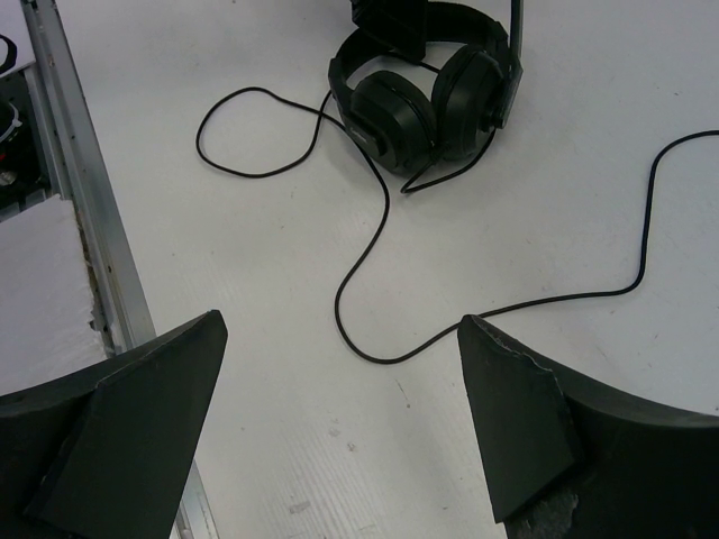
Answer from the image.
Quick one: depth of point (21, 487)? (Unit: inches) Leave out the unit. 2.5
Report the depth value at point (229, 76). (Unit: inches) Leave out the unit. 18.8
For this image, determine the depth of point (563, 133). (Unit: inches) Leave out the unit. 14.8
Which is farther out, point (21, 30) or point (515, 102)? point (21, 30)
i need the depth for point (208, 469)
(Unit: inches) Leave out the unit. 12.3
How far off is point (458, 473) from whoever took this picture? (Unit: inches) Leave out the unit. 11.3
What is the Euclidean distance between point (515, 102) and point (208, 469)? (Unit: inches) Leave out the unit. 15.6
Can you estimate how far point (21, 487) is from point (563, 133)? (Unit: inches) Leave out the unit. 16.4
